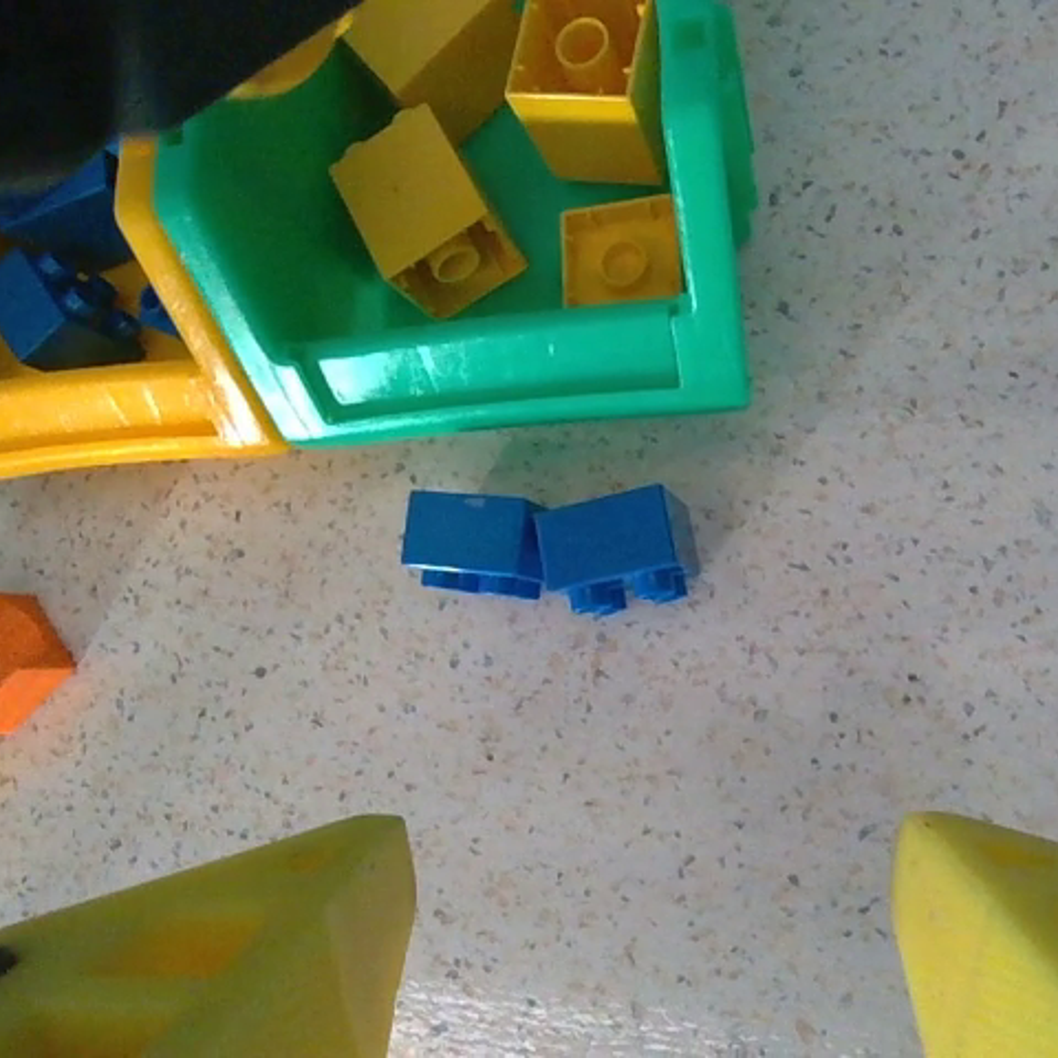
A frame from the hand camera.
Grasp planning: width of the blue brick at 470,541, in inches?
1.3 inches, roughly.

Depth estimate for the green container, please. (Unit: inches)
I'd say 8.1 inches.

